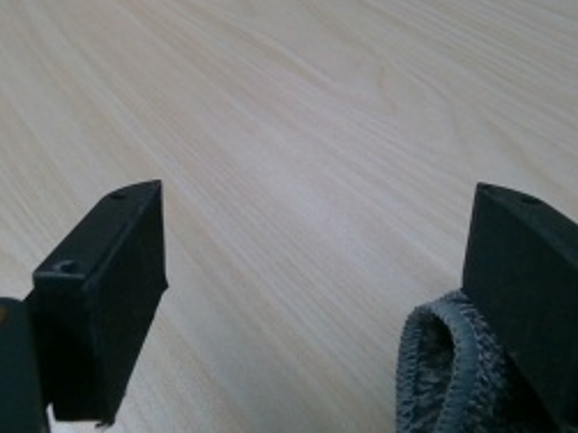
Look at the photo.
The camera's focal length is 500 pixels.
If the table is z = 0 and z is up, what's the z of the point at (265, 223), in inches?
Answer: 0.0 in
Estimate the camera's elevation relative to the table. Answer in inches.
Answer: 5.9 in
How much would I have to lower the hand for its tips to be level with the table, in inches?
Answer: 2.4 in
